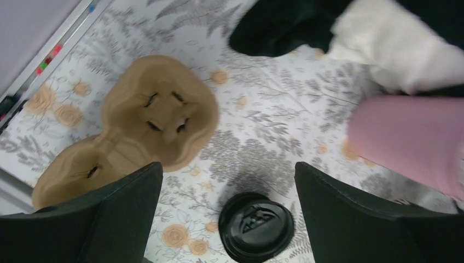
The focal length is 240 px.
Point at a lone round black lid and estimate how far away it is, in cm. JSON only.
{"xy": [256, 226], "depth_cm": 31.4}
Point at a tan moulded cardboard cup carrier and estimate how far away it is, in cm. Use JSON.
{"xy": [137, 137], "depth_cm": 24.5}
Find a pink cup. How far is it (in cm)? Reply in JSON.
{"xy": [407, 139], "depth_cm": 25.8}
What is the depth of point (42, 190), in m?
0.23
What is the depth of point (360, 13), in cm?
24.2
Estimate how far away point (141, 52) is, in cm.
29.4
